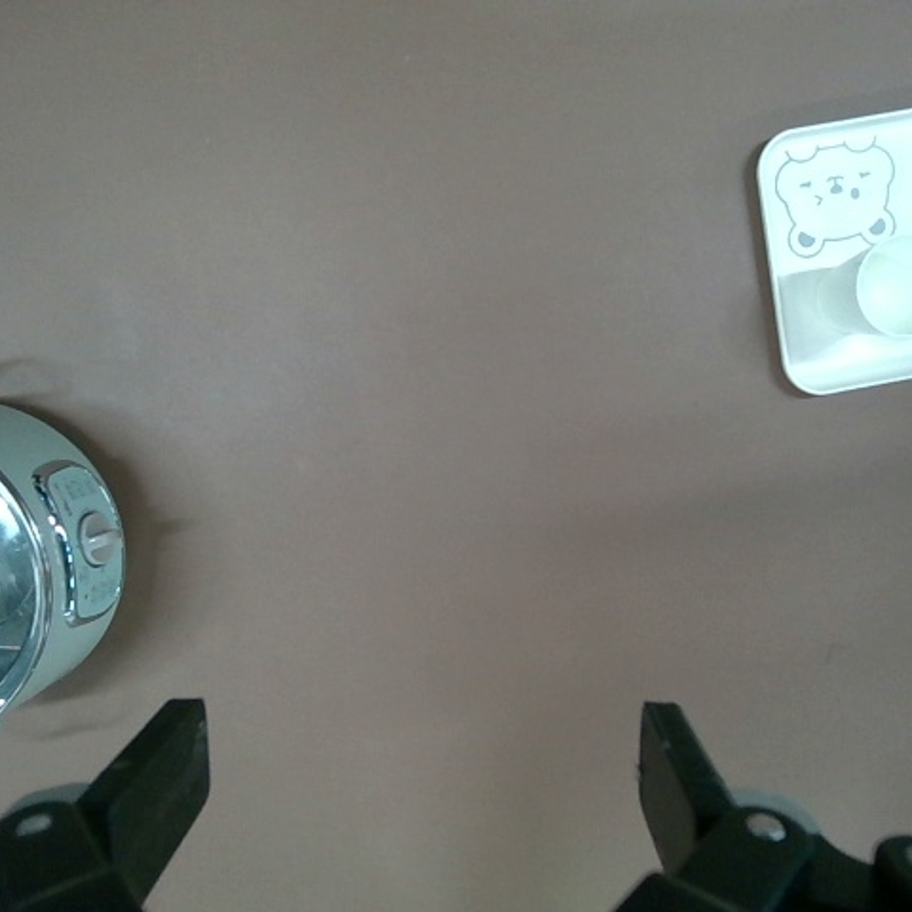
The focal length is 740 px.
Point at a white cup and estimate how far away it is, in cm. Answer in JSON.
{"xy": [892, 293], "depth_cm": 54.2}
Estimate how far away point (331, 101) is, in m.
0.600
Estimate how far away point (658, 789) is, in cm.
14.0
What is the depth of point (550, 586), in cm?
64.6
